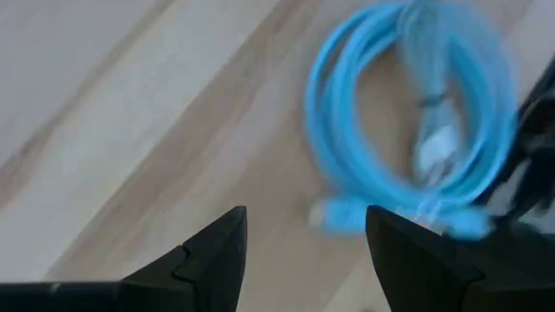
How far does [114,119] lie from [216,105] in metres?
0.053

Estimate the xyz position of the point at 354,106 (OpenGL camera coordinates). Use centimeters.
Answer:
(4.9, 3.1, -19.4)

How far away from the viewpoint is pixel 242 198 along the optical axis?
0.174 meters

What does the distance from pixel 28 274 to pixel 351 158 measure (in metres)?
0.174

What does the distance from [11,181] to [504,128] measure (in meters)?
0.287

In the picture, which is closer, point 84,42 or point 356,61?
point 84,42

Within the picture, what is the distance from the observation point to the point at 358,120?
0.195 meters

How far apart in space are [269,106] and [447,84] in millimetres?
129

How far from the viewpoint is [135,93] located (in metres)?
0.160

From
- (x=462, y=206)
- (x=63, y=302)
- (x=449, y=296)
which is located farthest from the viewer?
(x=462, y=206)

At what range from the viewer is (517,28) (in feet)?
0.761

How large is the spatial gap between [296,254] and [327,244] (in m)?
0.020

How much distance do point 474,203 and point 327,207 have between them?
0.371 feet

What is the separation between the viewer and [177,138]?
16.5cm

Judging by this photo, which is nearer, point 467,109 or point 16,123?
point 16,123

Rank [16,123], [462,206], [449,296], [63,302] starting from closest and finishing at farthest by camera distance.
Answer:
[63,302] → [449,296] → [16,123] → [462,206]

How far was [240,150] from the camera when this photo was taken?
0.174 metres

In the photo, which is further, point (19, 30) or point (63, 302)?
point (19, 30)

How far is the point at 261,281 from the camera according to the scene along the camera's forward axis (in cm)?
17.6

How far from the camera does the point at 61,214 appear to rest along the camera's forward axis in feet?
0.491

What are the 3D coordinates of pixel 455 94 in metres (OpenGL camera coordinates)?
(0.125, 0.043, -0.215)

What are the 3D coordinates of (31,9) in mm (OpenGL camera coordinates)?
(-120, 71, -149)

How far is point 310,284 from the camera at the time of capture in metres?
0.183
